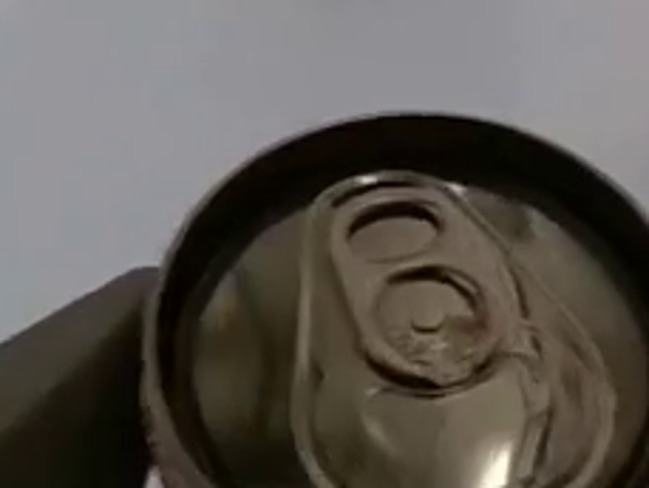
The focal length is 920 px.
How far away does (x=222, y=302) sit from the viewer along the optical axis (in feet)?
0.327

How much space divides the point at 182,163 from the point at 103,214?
31 mm

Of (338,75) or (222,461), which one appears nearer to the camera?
(222,461)

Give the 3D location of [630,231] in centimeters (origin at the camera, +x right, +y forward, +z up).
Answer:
(3.4, 9.9, 0.1)

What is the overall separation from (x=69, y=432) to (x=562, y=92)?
11.17 inches

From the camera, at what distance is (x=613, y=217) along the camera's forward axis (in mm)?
101

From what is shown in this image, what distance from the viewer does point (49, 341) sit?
8.8 centimetres

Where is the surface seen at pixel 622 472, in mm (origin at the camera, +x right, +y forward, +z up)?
(30, 90, -23)

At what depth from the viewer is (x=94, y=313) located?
95mm

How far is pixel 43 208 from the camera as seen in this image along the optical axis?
30.7 centimetres

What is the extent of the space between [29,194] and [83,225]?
0.024 m

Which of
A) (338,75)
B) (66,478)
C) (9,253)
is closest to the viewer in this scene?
(66,478)

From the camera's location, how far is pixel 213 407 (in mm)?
94

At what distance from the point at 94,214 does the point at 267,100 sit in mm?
73

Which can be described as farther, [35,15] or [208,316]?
[35,15]

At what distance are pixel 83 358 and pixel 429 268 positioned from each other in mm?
34

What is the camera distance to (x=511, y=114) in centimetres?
32.9

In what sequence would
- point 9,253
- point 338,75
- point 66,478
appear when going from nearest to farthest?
point 66,478 < point 9,253 < point 338,75

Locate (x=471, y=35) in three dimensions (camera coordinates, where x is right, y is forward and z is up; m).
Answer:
(0.059, 0.354, 0.082)

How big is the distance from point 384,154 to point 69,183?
0.226 m

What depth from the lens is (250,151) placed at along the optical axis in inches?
12.50

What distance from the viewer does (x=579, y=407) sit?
0.091 metres
